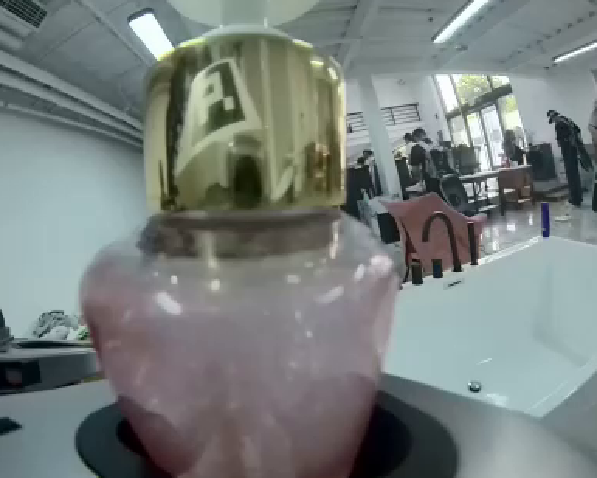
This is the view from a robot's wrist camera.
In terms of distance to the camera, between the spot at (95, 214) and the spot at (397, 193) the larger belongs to the spot at (397, 193).
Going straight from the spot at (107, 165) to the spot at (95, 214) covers 2.6 feet.
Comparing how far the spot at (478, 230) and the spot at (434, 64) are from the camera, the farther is the spot at (434, 64).
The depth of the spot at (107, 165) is 8.0 feet.
